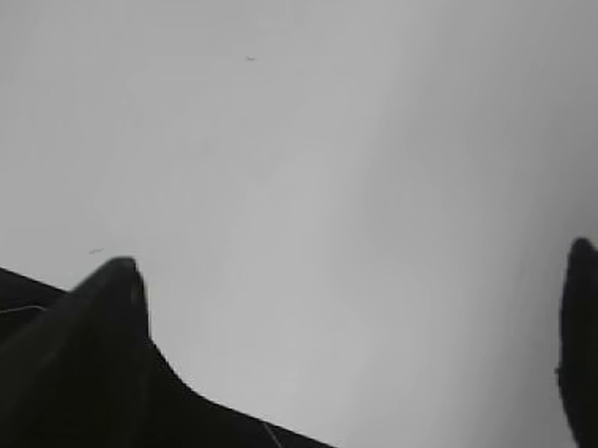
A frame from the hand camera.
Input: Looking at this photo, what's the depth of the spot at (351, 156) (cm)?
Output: Around 39.4 cm.
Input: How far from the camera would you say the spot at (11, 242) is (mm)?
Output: That's 405 mm.
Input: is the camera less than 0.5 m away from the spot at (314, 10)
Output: yes
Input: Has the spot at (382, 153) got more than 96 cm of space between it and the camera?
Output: no
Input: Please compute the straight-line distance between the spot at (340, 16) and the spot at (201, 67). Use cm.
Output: Straight line: 7.8 cm.
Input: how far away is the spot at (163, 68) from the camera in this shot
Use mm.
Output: I'd say 406 mm.
